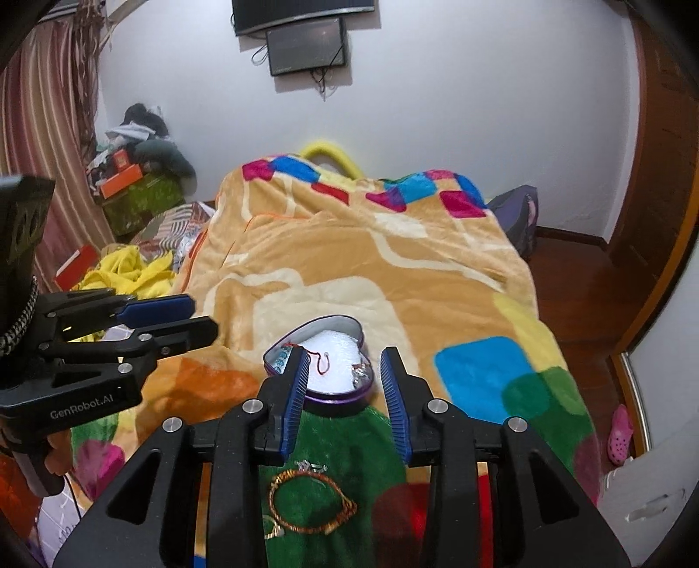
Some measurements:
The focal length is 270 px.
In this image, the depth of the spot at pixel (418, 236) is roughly 58.4 cm.
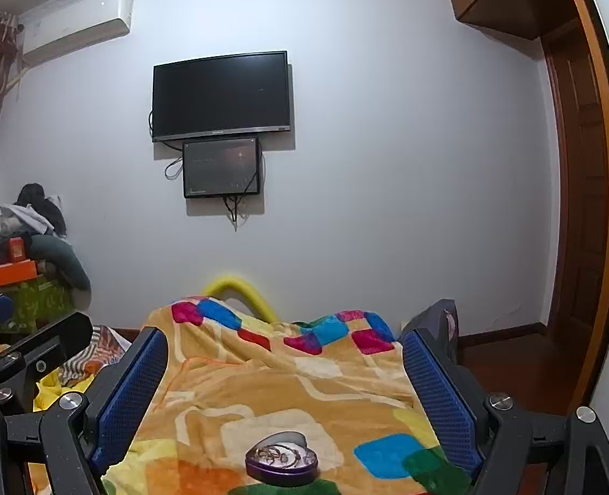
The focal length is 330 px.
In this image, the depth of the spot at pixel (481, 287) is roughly 184.6 cm.
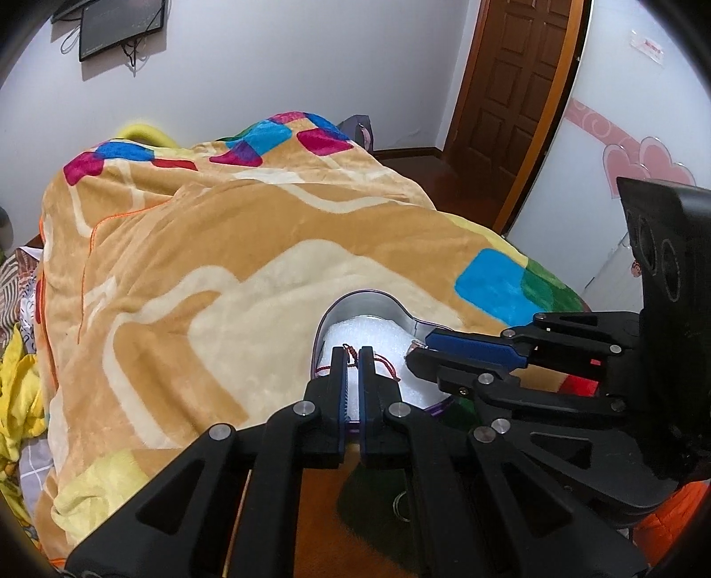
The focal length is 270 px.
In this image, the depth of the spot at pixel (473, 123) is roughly 160.7 cm.
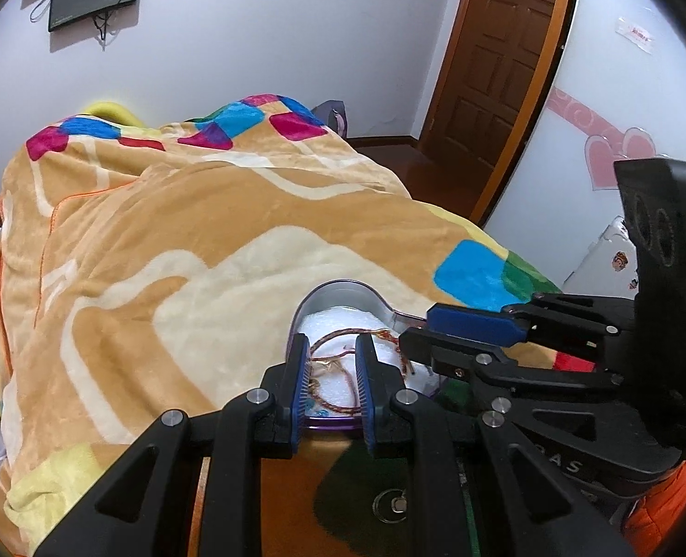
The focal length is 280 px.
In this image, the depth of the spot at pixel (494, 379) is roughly 8.9 cm.
